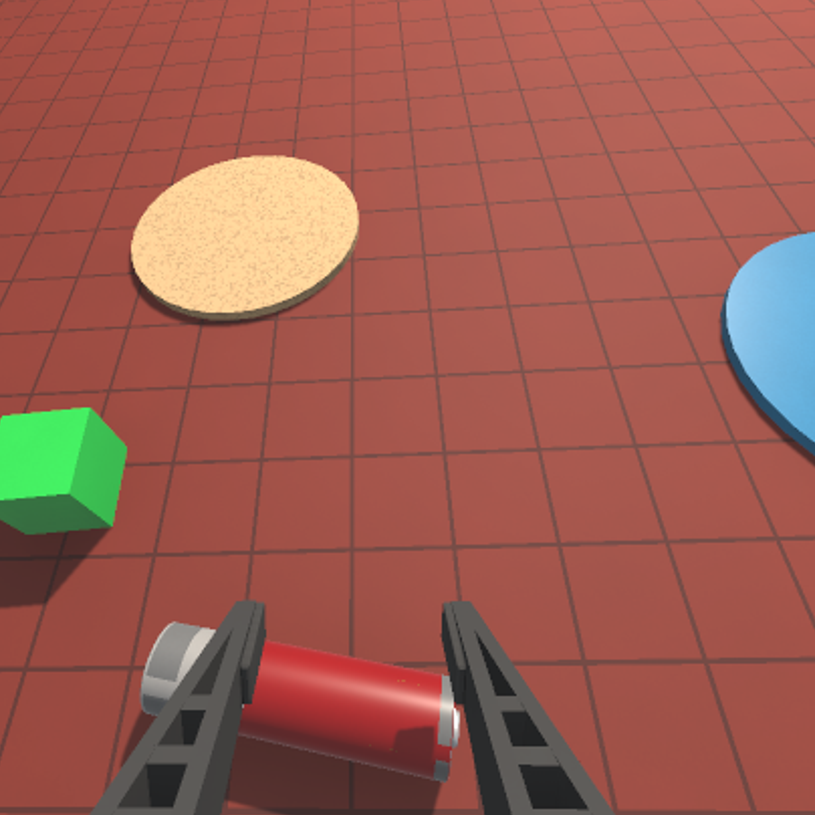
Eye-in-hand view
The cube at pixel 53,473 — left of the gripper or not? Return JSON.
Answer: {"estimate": true}
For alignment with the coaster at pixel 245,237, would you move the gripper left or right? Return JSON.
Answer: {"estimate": "left"}
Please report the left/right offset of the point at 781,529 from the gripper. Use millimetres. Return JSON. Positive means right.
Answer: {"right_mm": 108}
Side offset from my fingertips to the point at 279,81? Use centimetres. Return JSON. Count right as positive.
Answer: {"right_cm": -3.9}
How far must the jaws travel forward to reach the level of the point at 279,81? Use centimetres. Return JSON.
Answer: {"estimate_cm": 22.8}
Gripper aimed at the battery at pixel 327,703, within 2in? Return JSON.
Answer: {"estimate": true}
